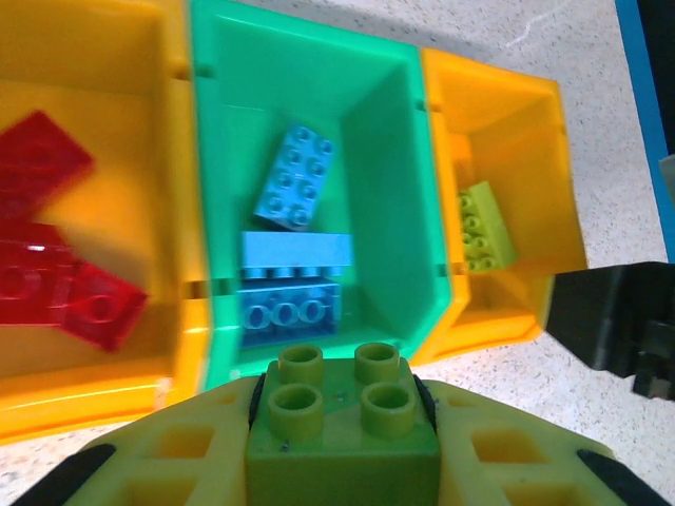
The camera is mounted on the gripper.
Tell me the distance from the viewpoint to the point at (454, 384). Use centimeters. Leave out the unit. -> 30.5
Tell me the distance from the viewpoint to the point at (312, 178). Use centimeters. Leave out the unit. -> 24.8
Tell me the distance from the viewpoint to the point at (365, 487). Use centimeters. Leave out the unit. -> 6.5
